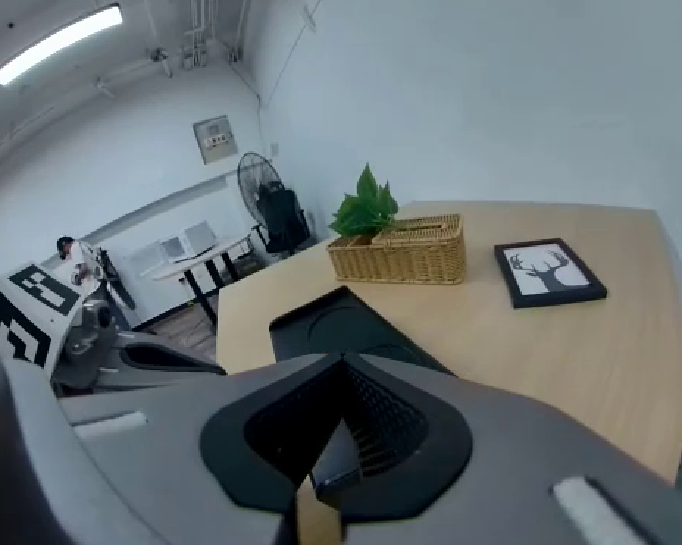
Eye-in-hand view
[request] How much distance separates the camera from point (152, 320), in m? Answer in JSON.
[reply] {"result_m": 2.502}
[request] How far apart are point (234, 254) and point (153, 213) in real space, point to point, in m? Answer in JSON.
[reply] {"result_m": 1.172}
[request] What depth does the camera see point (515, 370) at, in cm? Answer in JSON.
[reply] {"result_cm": 20.7}
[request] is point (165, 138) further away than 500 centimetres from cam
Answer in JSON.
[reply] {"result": false}
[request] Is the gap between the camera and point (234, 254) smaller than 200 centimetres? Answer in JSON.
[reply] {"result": false}
